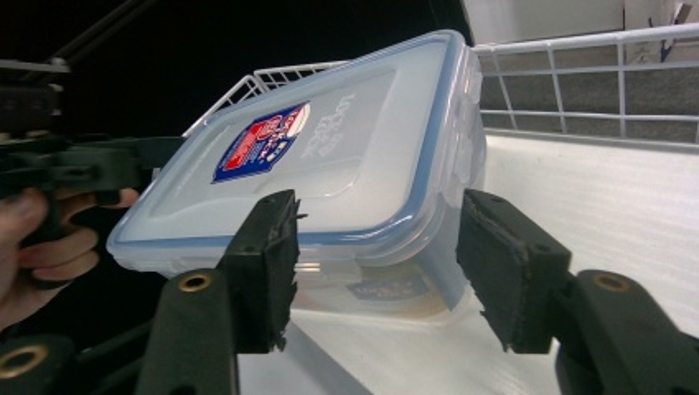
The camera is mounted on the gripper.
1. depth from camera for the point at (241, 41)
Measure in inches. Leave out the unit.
44.3
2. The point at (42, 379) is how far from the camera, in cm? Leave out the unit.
4.8
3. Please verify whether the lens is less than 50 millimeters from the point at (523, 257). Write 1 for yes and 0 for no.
0
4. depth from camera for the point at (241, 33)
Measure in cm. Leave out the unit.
111.5
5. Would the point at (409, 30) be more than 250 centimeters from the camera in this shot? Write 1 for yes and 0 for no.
0
